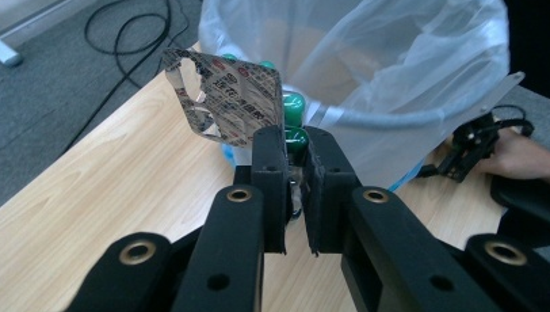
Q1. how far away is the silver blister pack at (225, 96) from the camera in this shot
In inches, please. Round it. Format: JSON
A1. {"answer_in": 4}

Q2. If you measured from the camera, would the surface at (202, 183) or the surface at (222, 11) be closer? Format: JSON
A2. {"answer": "surface at (222, 11)"}

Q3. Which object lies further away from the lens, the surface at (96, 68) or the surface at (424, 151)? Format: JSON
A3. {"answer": "surface at (96, 68)"}

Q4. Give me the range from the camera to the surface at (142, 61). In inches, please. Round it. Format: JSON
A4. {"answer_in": 52}

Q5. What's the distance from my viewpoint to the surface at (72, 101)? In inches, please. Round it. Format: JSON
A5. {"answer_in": 47}

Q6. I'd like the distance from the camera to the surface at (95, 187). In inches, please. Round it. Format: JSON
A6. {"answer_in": 16}

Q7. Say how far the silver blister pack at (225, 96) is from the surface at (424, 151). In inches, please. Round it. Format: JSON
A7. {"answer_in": 7}

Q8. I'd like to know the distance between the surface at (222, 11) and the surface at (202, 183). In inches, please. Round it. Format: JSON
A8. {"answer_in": 10}

